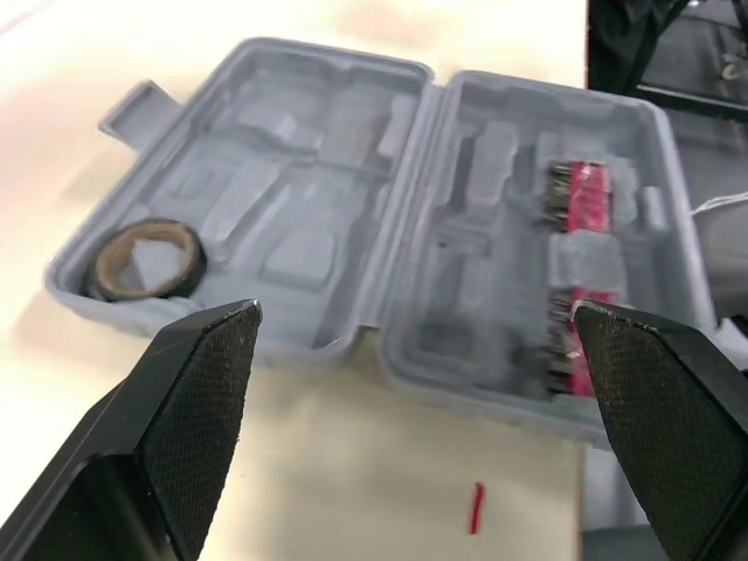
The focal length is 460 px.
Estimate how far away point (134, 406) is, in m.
0.06
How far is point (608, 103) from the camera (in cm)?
25.9
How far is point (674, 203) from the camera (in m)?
0.21
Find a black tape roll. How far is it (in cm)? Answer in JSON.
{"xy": [102, 285], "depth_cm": 17.9}
